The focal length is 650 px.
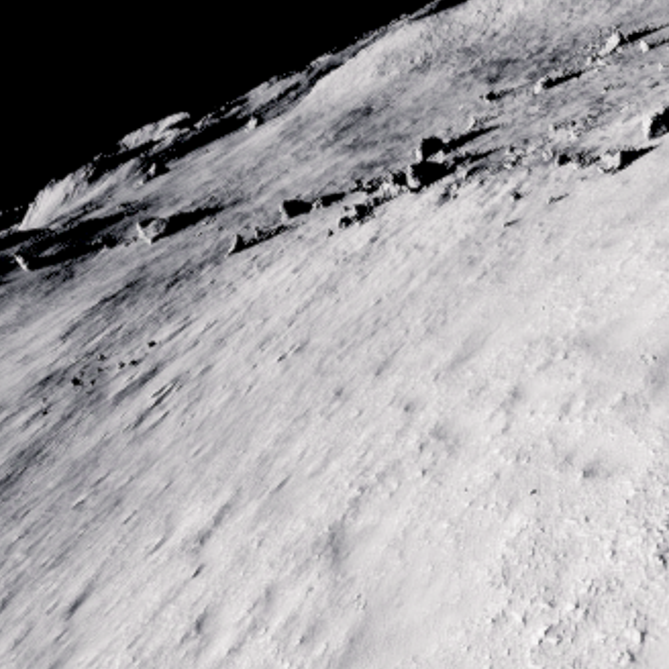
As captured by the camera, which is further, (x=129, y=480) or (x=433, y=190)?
(x=433, y=190)

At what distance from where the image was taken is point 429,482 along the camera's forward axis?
319 inches

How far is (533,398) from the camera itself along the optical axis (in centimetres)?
846

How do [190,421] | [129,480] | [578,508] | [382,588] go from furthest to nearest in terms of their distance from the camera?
1. [190,421]
2. [129,480]
3. [382,588]
4. [578,508]

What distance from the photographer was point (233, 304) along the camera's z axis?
1126 inches

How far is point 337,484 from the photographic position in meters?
9.50

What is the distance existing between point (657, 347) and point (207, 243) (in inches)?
2052

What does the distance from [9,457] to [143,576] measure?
15.2m

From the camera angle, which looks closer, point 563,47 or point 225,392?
point 225,392

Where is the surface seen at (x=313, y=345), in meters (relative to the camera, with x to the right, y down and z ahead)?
(-0.61, 0.39, 16.84)

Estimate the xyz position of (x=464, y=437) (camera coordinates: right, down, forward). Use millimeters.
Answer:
(1669, 1401, 8605)

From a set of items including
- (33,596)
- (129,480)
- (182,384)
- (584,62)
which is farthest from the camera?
(584,62)

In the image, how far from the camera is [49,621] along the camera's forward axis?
10.7 metres

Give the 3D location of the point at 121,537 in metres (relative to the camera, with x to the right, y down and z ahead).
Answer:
(-4.32, 4.10, 12.37)

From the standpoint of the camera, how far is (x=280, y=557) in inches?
337

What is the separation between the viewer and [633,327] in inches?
334

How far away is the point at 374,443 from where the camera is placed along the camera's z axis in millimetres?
9994

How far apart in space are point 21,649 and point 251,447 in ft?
18.3

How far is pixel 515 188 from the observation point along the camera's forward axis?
20.0 metres

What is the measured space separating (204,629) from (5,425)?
24.7 m

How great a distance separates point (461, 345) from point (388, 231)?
14672 millimetres

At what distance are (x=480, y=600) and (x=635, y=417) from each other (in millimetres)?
2508
